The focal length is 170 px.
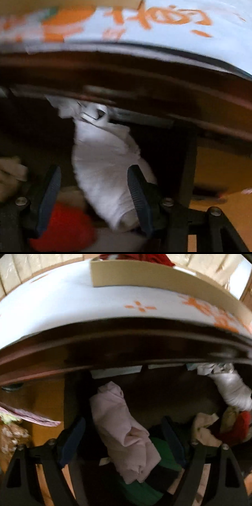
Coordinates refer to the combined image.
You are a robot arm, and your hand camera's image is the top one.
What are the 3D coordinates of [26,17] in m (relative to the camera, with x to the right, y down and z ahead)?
(-0.093, -0.110, 0.123)

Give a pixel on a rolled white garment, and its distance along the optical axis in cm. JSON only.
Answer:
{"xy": [105, 161], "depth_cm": 17.6}

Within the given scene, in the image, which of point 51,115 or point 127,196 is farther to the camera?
point 51,115

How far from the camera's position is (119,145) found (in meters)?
0.187

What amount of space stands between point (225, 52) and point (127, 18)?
0.074 metres

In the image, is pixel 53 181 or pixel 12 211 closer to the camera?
pixel 12 211

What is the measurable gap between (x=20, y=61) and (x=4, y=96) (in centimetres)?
22.3

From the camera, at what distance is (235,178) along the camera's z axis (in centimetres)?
27.0

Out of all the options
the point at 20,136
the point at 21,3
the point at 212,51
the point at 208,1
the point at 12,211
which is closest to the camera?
the point at 12,211

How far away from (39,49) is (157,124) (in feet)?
0.588

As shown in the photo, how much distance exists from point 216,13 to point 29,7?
0.647 feet

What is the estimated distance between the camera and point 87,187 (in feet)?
0.557

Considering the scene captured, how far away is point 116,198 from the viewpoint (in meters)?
0.150

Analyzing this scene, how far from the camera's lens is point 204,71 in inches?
3.39

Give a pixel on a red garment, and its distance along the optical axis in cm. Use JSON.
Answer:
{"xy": [64, 227], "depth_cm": 13.2}

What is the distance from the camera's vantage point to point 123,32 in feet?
0.322

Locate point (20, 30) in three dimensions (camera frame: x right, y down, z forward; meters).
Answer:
(-0.086, -0.083, 0.108)

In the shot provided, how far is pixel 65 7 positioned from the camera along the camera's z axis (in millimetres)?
123

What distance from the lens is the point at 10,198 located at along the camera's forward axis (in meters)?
0.177
